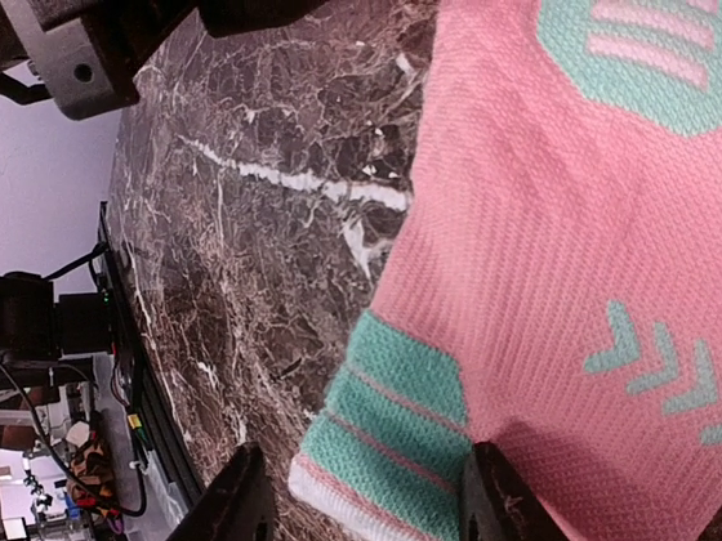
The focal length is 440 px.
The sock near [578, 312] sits 4.8 cm from the gripper's fingertips.
